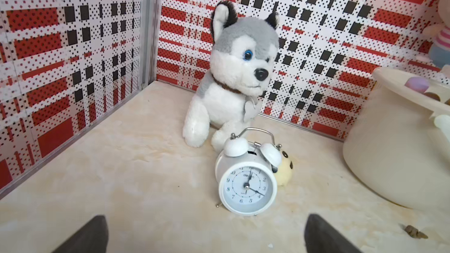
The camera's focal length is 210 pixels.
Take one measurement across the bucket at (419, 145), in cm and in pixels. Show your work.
Physical size ≈ 24.3 cm
Edges: (405, 206), (444, 85)
Apparent size = √((444 − 405)² + (206 − 85)²) = 127 px
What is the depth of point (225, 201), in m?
0.26
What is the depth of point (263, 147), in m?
0.26
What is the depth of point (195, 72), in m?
0.58
